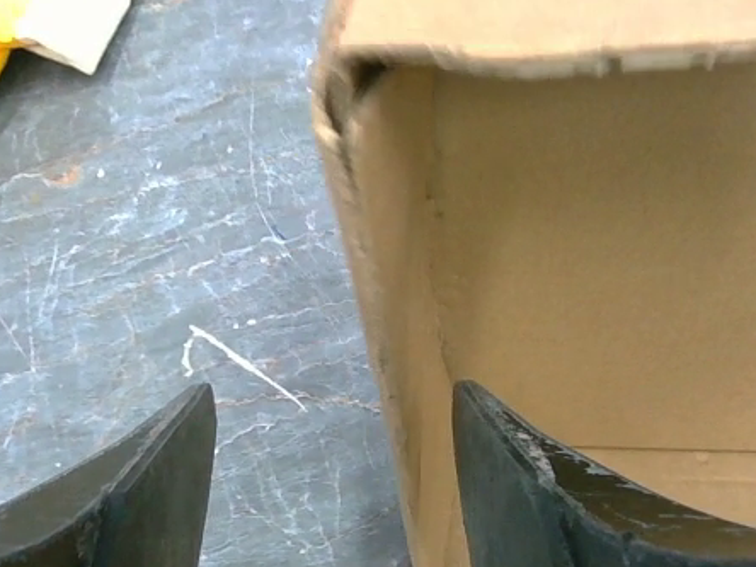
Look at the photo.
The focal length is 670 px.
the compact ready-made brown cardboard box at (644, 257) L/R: right
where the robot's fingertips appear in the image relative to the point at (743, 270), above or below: below
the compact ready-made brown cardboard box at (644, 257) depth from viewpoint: 169 mm
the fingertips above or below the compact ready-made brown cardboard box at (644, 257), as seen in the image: below
